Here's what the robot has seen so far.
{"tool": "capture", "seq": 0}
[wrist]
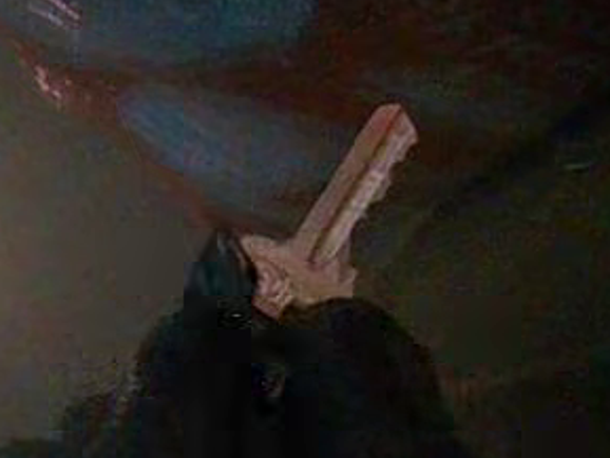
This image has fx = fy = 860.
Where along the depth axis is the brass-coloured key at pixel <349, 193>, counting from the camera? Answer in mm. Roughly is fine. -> roughly 114 mm
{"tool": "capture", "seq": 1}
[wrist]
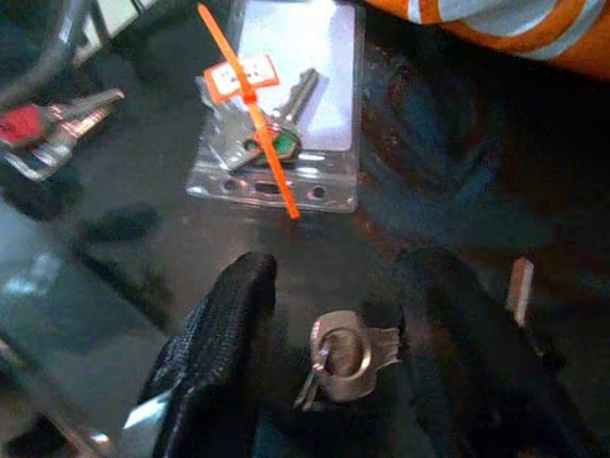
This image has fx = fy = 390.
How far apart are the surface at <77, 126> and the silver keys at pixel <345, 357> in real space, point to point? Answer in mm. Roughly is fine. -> roughly 134 mm
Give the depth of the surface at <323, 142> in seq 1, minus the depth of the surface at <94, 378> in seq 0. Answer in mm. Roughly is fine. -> 38 mm
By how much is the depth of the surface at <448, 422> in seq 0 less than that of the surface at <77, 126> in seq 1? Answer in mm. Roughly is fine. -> 77 mm
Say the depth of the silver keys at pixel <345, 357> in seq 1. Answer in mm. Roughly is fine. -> roughly 116 mm
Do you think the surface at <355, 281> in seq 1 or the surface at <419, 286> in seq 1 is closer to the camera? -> the surface at <419, 286> in seq 1
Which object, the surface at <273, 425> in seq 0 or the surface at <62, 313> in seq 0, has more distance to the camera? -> the surface at <62, 313> in seq 0
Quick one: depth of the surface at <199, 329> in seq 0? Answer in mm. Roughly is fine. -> roughly 94 mm
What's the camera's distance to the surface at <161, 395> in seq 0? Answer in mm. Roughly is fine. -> roughly 77 mm
